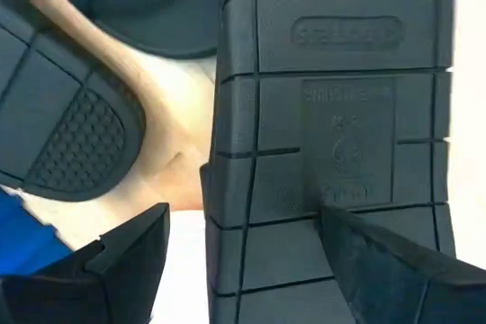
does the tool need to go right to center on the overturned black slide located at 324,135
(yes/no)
yes
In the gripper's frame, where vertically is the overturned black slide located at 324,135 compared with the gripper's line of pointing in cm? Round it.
up 3 cm
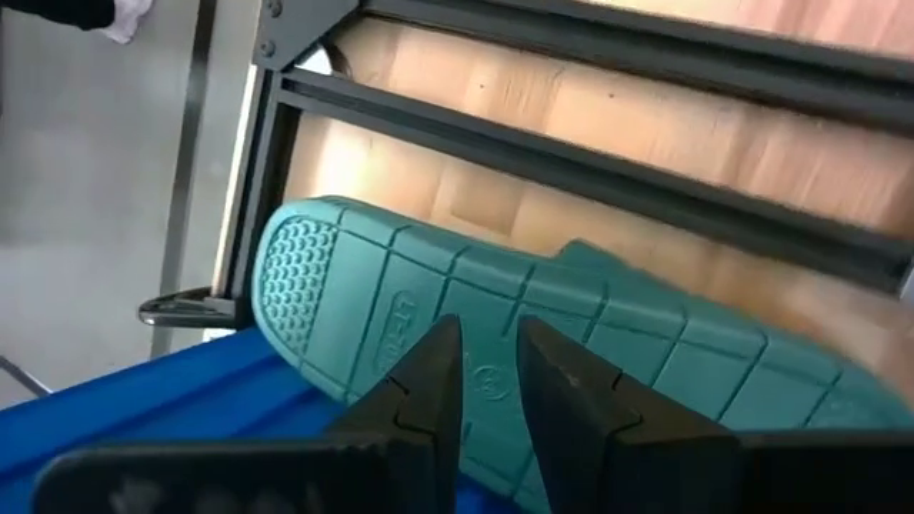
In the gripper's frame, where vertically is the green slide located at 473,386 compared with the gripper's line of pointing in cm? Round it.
down 5 cm
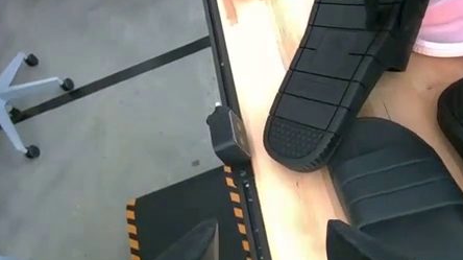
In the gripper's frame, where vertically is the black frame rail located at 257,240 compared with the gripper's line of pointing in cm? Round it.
down 13 cm
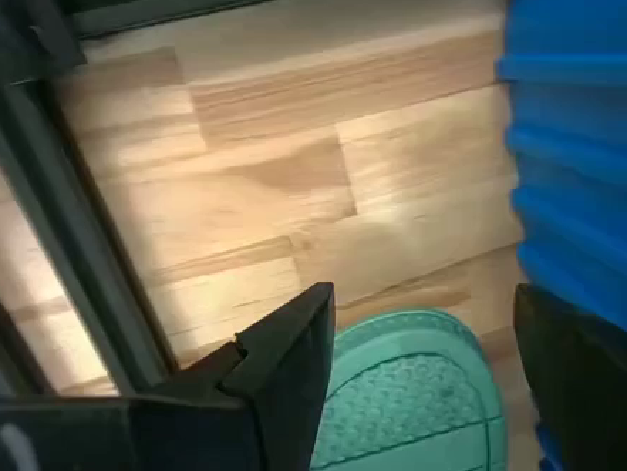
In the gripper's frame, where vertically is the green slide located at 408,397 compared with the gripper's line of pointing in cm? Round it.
down 6 cm
